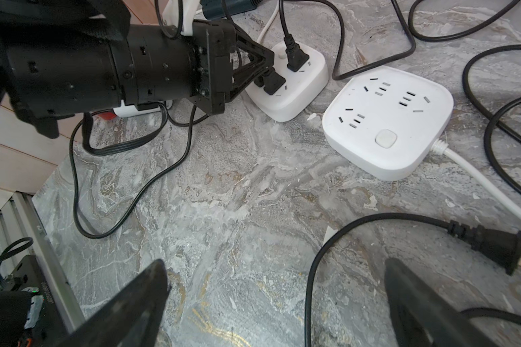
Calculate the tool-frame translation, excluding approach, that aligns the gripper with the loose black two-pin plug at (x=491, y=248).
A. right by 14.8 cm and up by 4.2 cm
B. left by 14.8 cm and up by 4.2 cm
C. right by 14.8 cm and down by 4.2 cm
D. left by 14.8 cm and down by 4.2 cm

C

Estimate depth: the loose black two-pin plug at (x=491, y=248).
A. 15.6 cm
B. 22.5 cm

A

